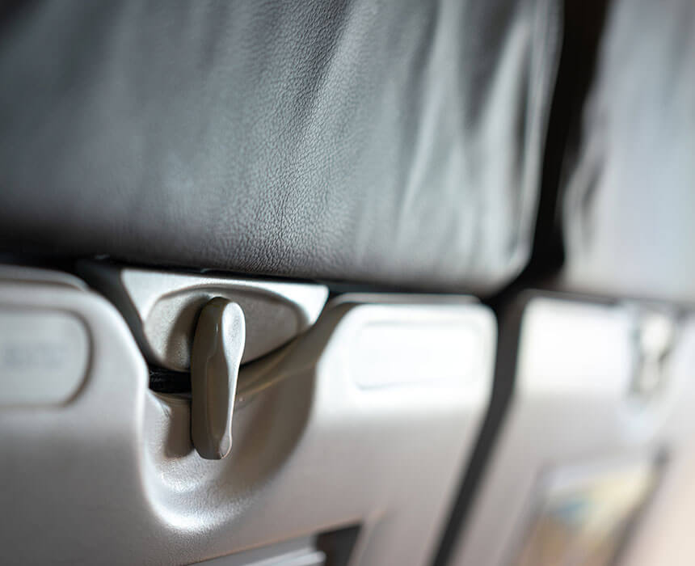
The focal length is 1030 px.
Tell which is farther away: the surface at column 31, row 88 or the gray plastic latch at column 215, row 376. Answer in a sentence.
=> The gray plastic latch at column 215, row 376 is more distant.
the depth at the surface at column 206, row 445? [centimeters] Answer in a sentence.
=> Its depth is about 34.0 cm.
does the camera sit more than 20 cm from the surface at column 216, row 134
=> yep
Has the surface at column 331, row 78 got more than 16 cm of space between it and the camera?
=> yep
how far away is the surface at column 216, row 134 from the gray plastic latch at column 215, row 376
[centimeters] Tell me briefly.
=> Straight line: 8.0 cm.
